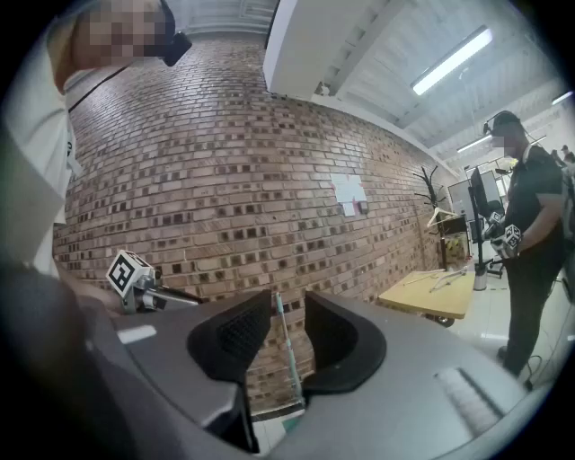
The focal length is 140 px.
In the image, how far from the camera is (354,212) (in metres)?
0.890

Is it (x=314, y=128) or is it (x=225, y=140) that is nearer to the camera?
(x=225, y=140)

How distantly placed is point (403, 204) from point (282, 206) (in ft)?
4.192

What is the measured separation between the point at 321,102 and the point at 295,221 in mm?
1229

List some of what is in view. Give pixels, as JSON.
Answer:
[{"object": "mop", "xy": [293, 370]}]

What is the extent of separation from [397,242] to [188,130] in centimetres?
181.0

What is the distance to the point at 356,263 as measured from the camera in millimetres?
828

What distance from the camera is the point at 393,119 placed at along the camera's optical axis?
157.0 centimetres

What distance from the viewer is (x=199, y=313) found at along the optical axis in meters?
0.059

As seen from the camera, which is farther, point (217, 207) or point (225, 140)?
point (225, 140)

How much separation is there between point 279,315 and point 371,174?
4.144 ft

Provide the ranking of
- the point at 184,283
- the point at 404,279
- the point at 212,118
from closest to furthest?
1. the point at 184,283
2. the point at 212,118
3. the point at 404,279

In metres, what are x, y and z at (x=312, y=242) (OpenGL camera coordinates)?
(0.139, -0.096, -0.761)

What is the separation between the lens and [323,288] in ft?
2.406

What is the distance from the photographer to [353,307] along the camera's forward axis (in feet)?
0.238

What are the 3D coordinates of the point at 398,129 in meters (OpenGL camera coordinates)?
(1.747, 1.508, -1.513)

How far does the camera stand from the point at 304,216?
77.3cm

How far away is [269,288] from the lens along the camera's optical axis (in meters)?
0.648
